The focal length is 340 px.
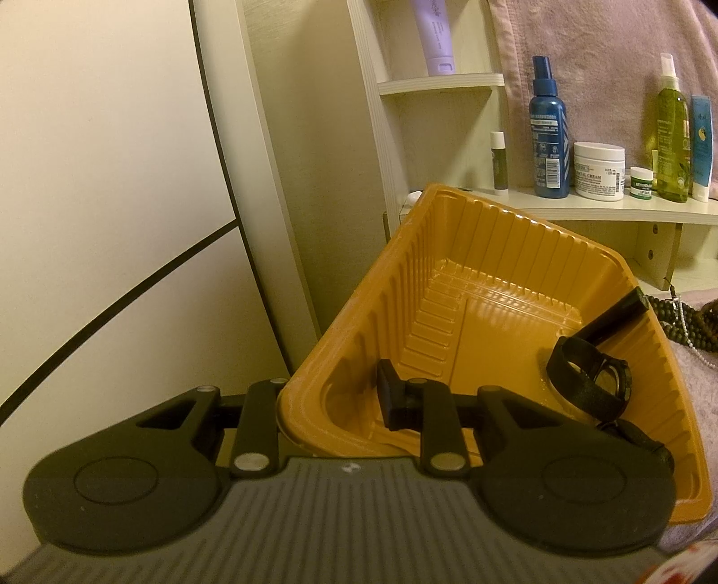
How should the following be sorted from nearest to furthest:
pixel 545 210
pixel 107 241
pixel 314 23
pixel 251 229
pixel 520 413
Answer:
pixel 520 413, pixel 107 241, pixel 545 210, pixel 314 23, pixel 251 229

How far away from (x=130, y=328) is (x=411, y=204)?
1.002 ft

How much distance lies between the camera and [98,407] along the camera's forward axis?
21.9 centimetres

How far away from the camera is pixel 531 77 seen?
280mm

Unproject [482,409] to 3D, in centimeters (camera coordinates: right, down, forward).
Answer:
(3.6, 3.3, 8.2)

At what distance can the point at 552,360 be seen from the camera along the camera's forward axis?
199mm

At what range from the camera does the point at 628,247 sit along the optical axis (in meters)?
0.345

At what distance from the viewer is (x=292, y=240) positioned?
0.447 metres

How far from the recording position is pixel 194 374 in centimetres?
34.6

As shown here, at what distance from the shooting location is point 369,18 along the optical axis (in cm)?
25.9

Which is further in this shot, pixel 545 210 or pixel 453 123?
pixel 453 123

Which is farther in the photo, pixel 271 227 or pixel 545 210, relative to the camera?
pixel 271 227

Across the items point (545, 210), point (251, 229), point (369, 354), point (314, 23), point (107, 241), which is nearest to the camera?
point (369, 354)

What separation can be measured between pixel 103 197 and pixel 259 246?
0.783ft

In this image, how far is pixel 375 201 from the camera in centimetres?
43.1

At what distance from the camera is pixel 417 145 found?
0.374m

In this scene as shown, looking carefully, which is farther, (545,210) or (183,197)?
(183,197)

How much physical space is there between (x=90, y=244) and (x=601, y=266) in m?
0.470

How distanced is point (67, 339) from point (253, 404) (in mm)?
231

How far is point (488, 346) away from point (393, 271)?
0.361ft

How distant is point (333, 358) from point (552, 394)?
169 millimetres

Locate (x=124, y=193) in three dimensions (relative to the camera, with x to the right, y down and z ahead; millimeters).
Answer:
(-213, -87, 256)

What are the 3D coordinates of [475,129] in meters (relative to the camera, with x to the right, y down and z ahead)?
(0.148, -0.185, 0.344)
